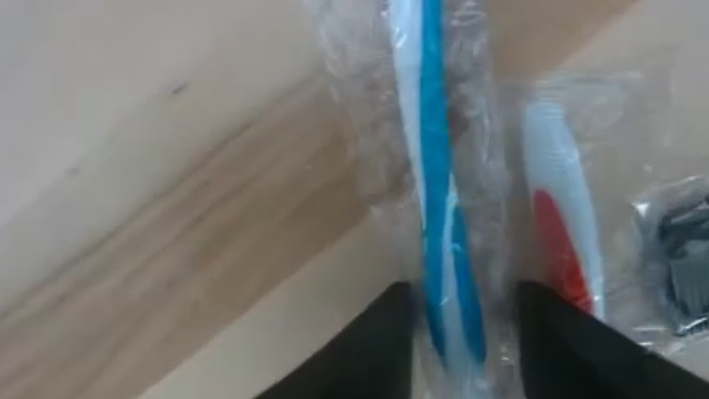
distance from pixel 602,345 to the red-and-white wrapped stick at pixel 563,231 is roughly 0.022 m
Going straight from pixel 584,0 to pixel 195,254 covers 0.081 m.
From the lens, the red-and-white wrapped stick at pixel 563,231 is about 0.088 m away.
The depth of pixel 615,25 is 0.086 m.
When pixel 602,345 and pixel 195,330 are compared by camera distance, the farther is pixel 195,330.
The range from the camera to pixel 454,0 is 0.084 m.
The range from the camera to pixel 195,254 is 0.101 m.
